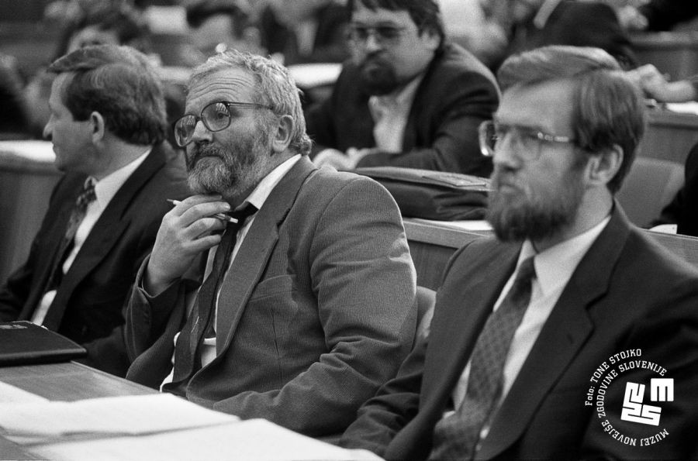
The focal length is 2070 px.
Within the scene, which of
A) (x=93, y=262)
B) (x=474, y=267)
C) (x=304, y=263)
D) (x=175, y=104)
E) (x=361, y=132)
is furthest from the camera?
(x=175, y=104)

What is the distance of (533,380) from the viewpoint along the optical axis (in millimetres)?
3141

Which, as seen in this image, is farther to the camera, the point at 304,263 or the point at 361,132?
the point at 361,132

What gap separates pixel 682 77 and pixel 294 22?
167 inches

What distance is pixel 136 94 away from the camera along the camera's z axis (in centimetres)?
642

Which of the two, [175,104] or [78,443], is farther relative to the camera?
[175,104]

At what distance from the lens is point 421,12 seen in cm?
791

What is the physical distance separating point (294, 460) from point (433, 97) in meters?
4.92

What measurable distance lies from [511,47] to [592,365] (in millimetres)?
8711

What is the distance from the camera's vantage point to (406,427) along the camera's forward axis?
342 cm

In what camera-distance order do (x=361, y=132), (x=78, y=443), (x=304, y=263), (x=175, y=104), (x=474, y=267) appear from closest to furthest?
(x=78, y=443)
(x=474, y=267)
(x=304, y=263)
(x=361, y=132)
(x=175, y=104)

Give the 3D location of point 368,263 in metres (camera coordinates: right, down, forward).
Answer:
(0.04, 0.07, 4.22)

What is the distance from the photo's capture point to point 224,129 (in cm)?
480

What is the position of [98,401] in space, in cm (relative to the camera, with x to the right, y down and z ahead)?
(-41, 28, 341)

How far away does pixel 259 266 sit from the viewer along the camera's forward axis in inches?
176

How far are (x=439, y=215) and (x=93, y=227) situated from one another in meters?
1.05

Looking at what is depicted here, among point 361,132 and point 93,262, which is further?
point 361,132

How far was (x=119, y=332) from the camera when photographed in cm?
548

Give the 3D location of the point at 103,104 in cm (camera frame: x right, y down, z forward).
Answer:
(-76, -39, 638)

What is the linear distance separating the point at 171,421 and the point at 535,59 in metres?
0.82

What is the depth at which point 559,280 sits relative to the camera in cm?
330

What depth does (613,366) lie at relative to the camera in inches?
120

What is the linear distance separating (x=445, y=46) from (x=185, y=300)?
330cm
